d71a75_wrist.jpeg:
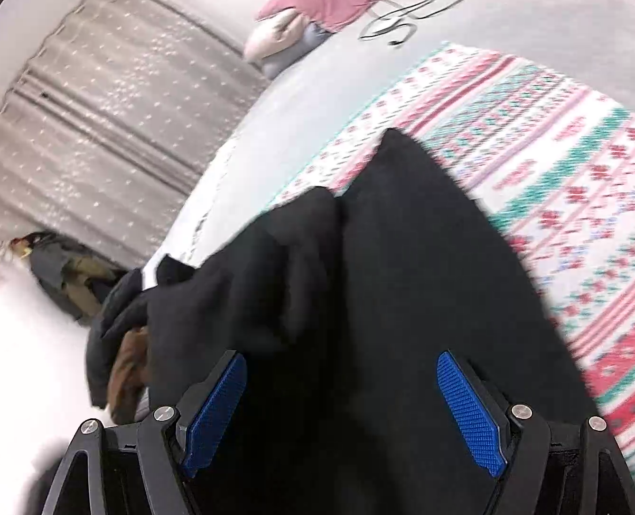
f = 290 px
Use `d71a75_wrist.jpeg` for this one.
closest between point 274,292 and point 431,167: point 274,292
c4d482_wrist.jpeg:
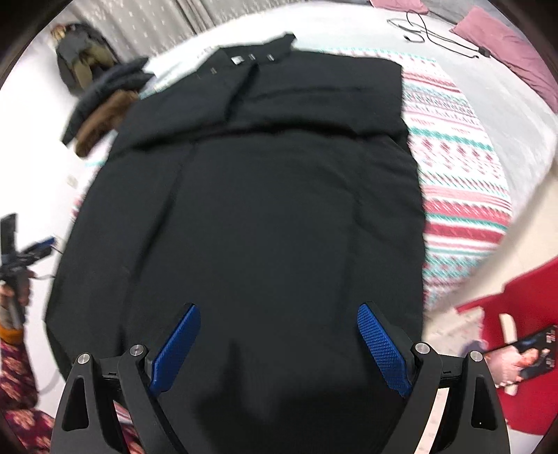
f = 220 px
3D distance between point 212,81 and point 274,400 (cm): 47
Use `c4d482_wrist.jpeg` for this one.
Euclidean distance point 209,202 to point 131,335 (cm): 18
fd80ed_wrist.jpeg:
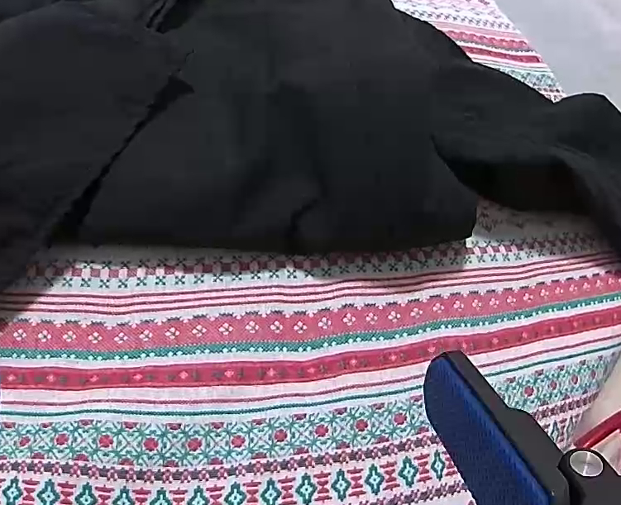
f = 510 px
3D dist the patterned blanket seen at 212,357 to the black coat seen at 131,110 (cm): 17
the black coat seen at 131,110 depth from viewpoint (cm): 31
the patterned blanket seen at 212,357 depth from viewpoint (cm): 27
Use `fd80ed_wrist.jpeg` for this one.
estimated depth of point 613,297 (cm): 34
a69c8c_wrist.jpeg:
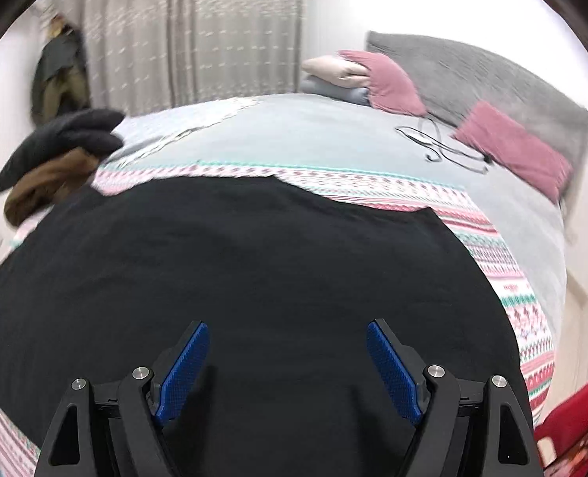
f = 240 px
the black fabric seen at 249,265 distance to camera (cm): 23
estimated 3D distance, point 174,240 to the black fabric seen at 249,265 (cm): 9
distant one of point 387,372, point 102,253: point 102,253
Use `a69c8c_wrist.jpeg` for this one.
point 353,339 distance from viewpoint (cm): 18
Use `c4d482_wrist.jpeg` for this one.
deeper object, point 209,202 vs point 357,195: point 209,202
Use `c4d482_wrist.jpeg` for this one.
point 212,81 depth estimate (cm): 30
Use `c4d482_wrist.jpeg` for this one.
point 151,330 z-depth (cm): 18
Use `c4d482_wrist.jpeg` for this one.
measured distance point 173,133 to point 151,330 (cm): 28
